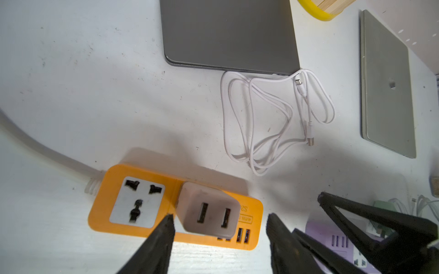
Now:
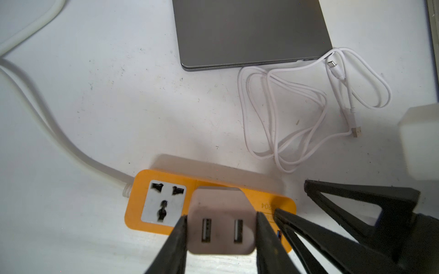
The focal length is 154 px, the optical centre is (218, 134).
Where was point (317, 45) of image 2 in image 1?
[289, 63]
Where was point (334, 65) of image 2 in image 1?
[300, 83]
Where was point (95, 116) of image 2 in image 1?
[48, 101]
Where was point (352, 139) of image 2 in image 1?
[307, 147]
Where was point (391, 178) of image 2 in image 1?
[329, 179]
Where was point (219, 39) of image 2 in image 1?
[206, 38]
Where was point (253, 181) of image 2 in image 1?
[229, 182]
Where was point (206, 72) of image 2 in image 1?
[190, 69]
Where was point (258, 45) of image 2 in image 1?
[242, 52]
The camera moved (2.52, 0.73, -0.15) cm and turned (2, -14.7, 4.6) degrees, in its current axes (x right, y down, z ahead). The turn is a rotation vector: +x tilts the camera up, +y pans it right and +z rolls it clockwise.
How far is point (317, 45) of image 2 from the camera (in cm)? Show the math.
Same point in image 1: (289, 63)
Lens distortion: small, but non-square pixels can throw off triangulation
Depth ≈ 21.4 cm
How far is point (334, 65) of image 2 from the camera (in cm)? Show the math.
Same point in image 1: (300, 83)
Lens distortion: small
With the camera's turn undone = (300, 83) rotated by (-2, 14.7, -4.6) degrees = (353, 70)
Shift in x = 353 - 334 = 19 px
Pixels from centre = 353 - 218 = 135 px
Depth = (focal length × move right - pixels from centre × move ahead) / shift = (154 × 2.52 - 135 × (-0.15)) / 19 = (388.08 - (-20.25)) / 19 = 408.33 / 19 = 21.5 cm
